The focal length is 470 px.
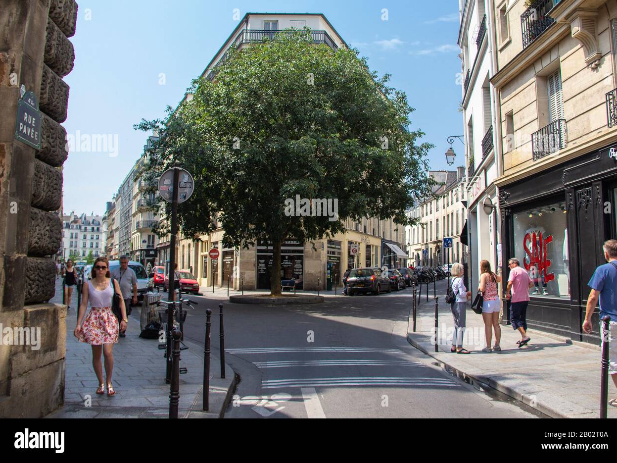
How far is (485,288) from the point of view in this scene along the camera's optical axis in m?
9.53

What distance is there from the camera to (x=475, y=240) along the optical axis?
63.5ft

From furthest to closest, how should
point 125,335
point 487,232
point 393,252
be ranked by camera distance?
point 393,252 → point 487,232 → point 125,335

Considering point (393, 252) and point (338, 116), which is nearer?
point (338, 116)

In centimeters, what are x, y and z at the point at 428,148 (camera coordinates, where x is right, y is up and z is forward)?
(580, 401, 2276)

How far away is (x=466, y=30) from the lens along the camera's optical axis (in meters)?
20.5

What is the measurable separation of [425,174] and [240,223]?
932 cm

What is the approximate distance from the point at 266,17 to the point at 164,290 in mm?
25078

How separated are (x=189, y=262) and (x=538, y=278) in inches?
1530

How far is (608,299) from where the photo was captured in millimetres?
5753

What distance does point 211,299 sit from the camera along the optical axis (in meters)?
24.4

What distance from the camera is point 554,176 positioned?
37.0ft

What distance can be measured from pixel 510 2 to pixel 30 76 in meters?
13.3

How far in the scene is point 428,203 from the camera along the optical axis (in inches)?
2781

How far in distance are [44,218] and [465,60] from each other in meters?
21.0

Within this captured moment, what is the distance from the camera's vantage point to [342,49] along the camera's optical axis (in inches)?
845

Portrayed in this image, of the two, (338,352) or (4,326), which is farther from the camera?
(338,352)

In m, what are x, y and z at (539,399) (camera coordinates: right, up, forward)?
(2.86, -2.09, 5.85)

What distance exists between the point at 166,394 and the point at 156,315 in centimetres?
505

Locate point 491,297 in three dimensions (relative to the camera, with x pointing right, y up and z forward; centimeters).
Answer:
(371, -135, 957)

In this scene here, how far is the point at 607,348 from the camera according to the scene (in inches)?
192
